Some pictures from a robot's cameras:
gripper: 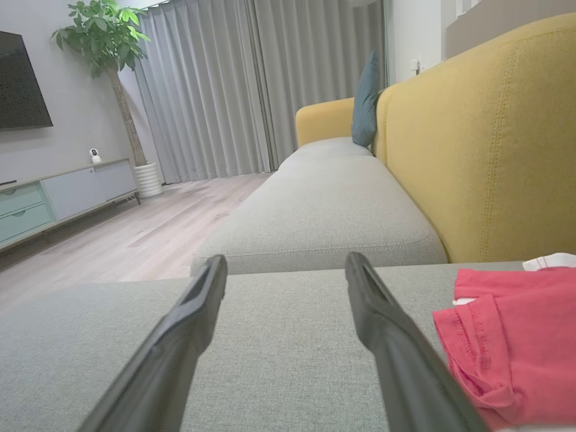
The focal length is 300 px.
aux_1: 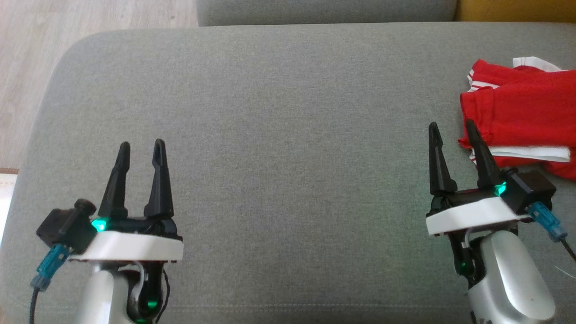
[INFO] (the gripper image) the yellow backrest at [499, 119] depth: 0.45 m
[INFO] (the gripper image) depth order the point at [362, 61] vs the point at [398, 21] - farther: the point at [362, 61]
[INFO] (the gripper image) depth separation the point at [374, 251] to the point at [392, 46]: 2.41 m
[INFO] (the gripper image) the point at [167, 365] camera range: 0.07 m
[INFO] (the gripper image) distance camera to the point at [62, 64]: 2.72 m
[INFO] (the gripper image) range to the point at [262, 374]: 0.25 m
